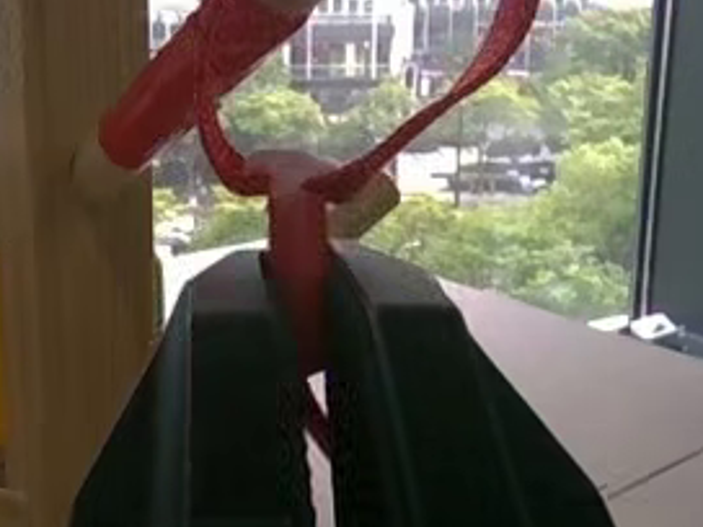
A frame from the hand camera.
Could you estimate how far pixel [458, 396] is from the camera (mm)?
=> I'd estimate 74 millimeters.
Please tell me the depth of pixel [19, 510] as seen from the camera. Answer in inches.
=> Maybe 6.6 inches.
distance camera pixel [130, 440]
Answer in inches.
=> I'd say 2.8 inches.
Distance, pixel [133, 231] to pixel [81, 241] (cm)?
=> Straight line: 0.8 centimeters.
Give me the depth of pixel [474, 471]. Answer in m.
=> It's roughly 0.069 meters from the lens.
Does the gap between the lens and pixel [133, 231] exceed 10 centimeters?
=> Yes.
